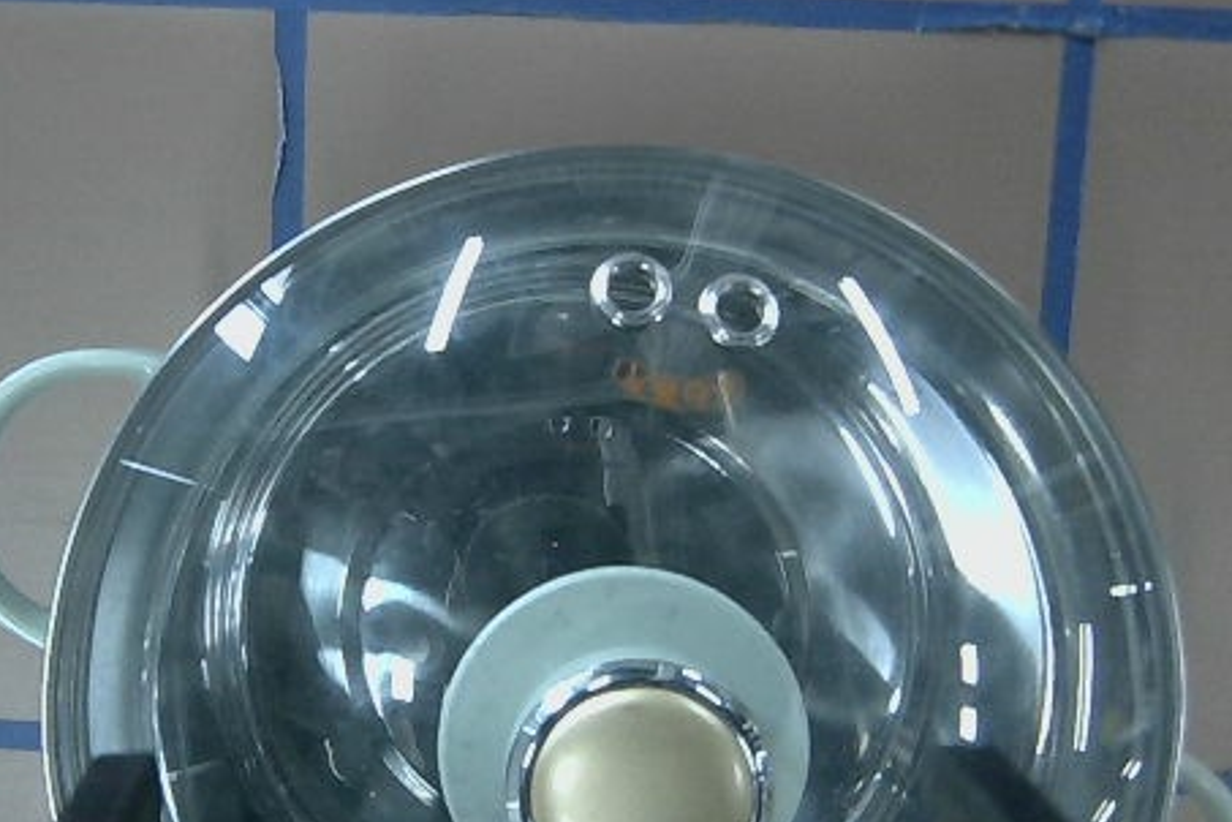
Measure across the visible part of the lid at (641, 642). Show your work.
Real size ≈ 23.7 cm
Opposite edges: (50, 642), (1176, 642)
Size in the image = 1176 − 50 = 1126 px
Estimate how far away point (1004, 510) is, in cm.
27.2
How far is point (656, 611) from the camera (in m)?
0.23
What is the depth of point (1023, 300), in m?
0.40
